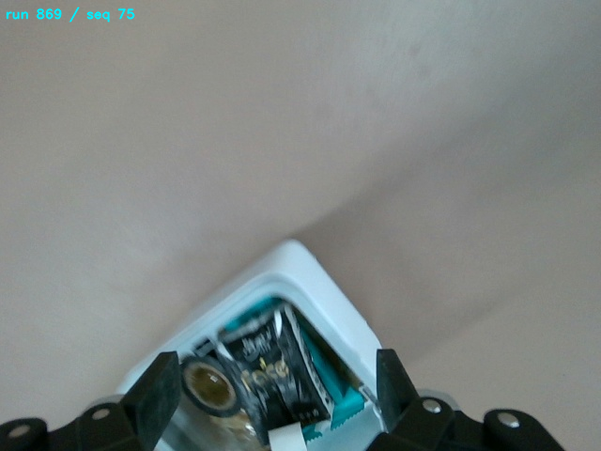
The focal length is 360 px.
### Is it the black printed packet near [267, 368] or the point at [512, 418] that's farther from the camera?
the black printed packet near [267, 368]

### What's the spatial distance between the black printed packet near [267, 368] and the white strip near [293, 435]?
4.9 centimeters

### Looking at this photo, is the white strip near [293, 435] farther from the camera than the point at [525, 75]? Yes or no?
no

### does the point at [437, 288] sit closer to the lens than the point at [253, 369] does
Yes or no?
no

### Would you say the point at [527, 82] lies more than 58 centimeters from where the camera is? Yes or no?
no

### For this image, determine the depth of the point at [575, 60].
29.3 centimeters

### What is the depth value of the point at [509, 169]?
31.3 centimeters

